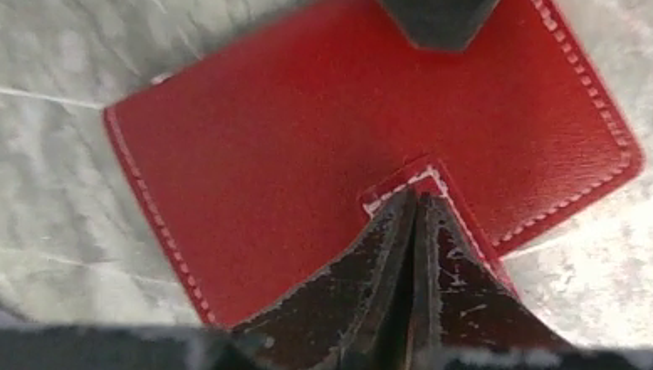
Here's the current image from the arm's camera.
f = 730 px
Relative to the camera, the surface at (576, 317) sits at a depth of 20 centimetres.
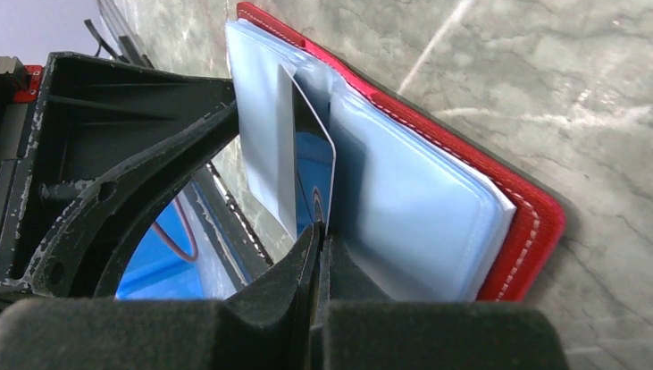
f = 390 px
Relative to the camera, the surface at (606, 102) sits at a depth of 6 centimetres.
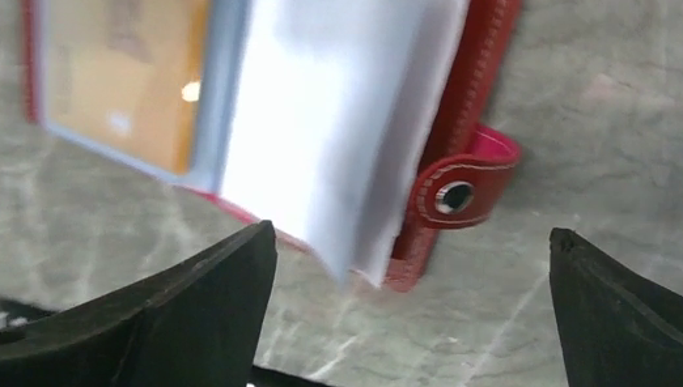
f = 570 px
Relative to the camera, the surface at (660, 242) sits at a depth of 15 centimetres.
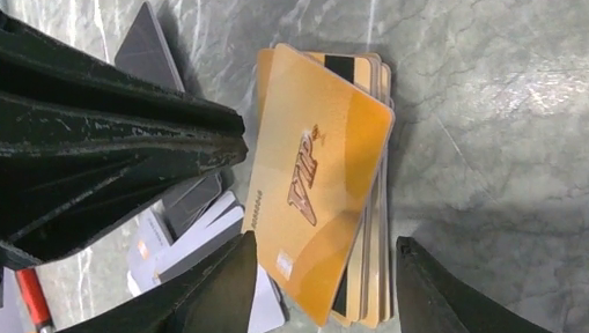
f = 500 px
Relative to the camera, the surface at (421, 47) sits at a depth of 13 centimetres.
